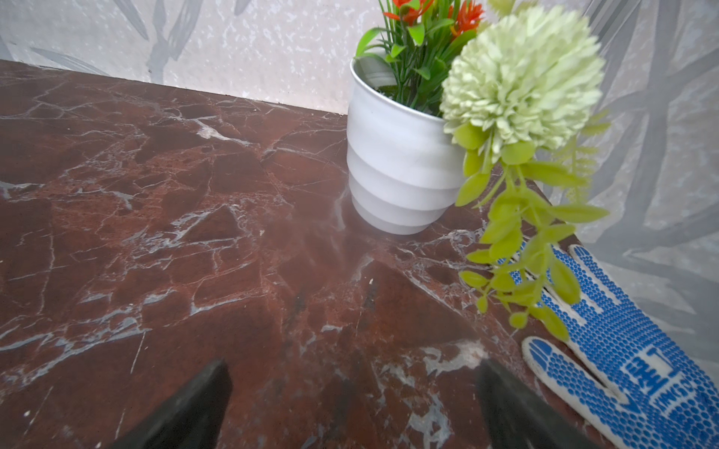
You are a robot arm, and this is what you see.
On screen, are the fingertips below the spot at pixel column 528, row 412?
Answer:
No
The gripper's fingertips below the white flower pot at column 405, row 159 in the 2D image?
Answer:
Yes
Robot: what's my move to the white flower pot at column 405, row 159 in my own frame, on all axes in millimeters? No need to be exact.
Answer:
Right by 39 mm, up by 47 mm, forward by 109 mm
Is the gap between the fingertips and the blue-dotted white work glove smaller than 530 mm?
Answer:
Yes
